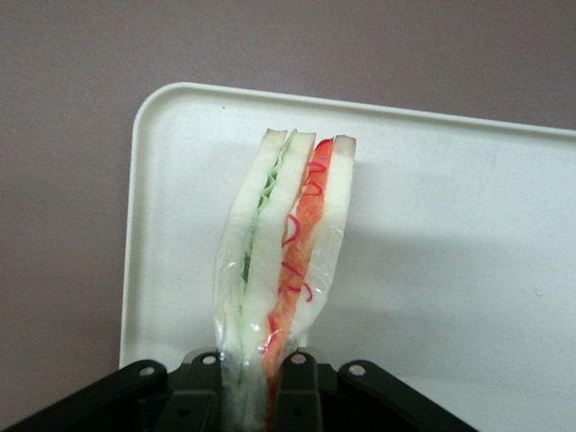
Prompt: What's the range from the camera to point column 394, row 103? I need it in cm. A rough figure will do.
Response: 23 centimetres.

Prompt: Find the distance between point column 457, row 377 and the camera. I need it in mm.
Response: 248 millimetres.

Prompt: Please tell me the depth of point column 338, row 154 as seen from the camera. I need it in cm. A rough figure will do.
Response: 16 centimetres.

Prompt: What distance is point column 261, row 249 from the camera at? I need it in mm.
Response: 131 millimetres.

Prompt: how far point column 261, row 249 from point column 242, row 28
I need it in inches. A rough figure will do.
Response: 7 inches.

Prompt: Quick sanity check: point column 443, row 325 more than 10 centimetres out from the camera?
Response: Yep.

